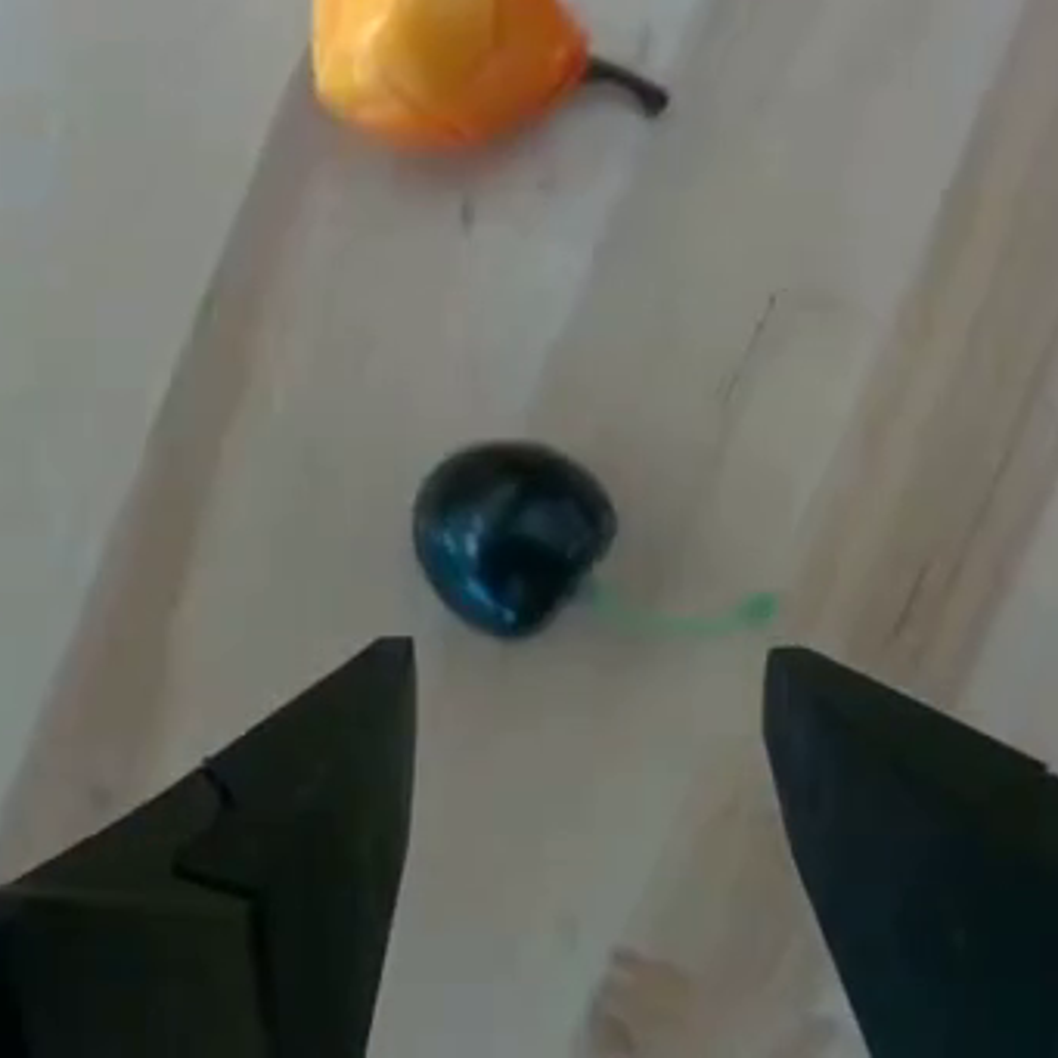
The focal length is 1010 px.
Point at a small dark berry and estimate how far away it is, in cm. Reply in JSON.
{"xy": [516, 538], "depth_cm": 12.9}
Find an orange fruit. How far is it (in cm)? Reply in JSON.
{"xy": [442, 32], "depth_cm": 11.4}
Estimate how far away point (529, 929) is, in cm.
15.4
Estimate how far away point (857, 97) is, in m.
0.145
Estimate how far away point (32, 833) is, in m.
0.144
